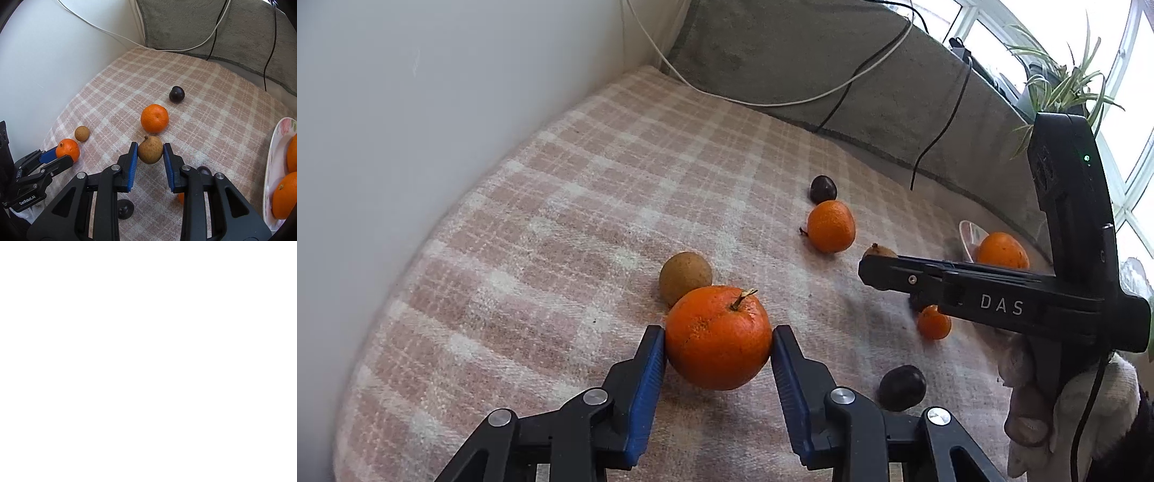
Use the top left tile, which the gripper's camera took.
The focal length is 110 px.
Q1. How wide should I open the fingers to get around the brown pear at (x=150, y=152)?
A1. Best guess: 2.5cm.

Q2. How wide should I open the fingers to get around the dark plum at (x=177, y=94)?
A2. Best guess: 2.3cm.

